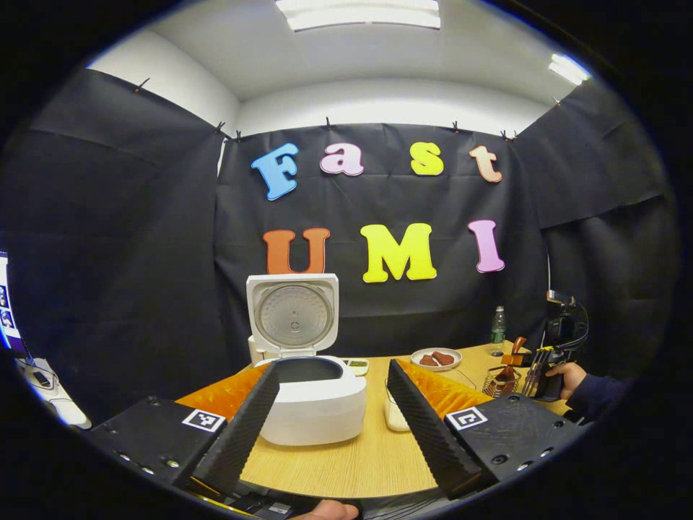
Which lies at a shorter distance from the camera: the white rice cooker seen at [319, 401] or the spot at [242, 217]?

The white rice cooker seen at [319, 401].

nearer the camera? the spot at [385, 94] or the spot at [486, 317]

The spot at [486, 317].

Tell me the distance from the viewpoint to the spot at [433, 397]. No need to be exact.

90 millimetres.

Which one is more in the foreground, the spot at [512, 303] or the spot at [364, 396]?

The spot at [364, 396].

